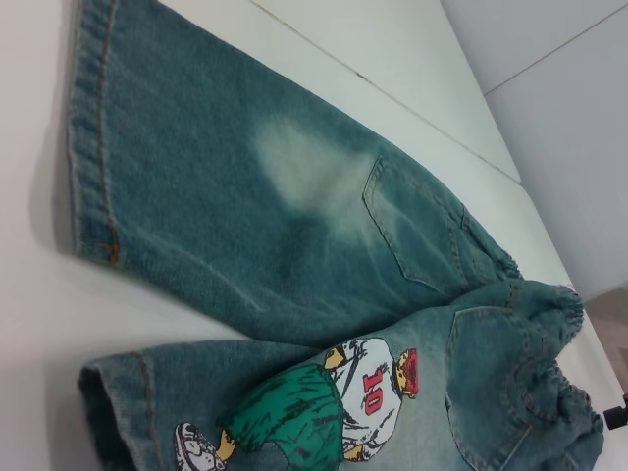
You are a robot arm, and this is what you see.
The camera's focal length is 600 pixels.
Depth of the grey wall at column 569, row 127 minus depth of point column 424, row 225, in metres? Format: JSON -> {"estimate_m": 0.42}
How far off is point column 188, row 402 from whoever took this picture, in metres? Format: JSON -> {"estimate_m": 0.23}
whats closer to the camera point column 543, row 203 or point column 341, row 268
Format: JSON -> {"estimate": "point column 341, row 268"}
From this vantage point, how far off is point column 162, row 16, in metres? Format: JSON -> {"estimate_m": 0.34}
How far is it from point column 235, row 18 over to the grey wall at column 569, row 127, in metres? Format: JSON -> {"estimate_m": 0.68}
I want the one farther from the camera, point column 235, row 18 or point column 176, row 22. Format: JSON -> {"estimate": "point column 235, row 18"}
